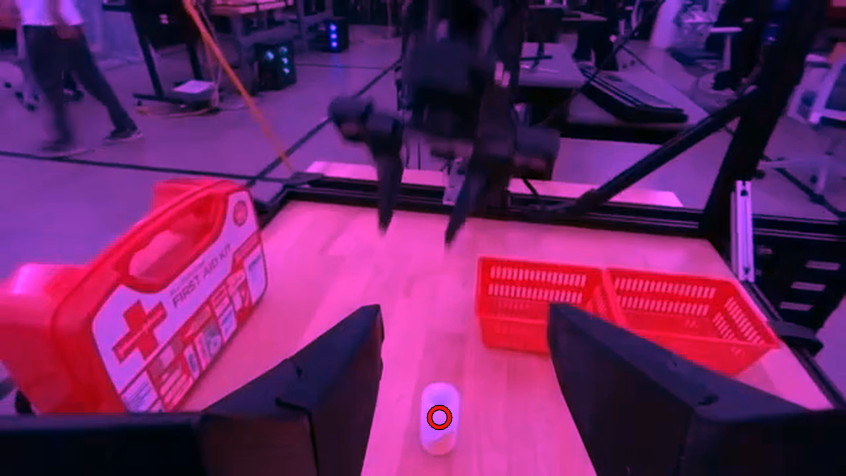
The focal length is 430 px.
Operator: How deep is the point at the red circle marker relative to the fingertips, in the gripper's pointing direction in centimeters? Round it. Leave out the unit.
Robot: 19
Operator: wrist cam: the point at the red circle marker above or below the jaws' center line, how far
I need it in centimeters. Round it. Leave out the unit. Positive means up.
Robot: -20
